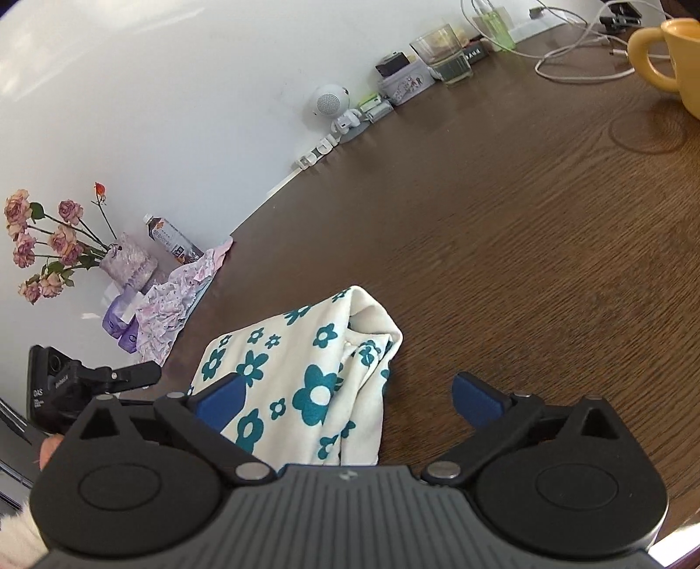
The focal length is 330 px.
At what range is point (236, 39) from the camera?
1.725 ft

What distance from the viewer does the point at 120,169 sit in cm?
66.4

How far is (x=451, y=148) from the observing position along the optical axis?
1.097 ft

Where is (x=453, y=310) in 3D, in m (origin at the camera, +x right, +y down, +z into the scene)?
(0.065, 0.009, 0.198)

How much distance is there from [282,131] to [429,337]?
2.193 feet

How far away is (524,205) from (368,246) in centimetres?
15.2

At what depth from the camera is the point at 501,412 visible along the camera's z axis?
0.081m

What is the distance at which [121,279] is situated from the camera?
2.397ft

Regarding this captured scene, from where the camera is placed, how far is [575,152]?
0.200m

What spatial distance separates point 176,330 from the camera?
1.872 ft

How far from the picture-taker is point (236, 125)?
658 mm

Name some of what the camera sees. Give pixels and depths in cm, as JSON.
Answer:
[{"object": "brown worktop", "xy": [525, 245], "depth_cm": 18.7}]

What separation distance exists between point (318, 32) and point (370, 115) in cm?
23.7

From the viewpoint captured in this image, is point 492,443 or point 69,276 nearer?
point 492,443

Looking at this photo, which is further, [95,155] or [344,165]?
[95,155]

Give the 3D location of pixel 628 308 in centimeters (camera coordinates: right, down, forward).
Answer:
(13.9, 0.6, 11.8)

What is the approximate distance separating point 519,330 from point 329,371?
0.103 meters

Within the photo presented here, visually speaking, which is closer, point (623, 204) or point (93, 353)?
point (623, 204)
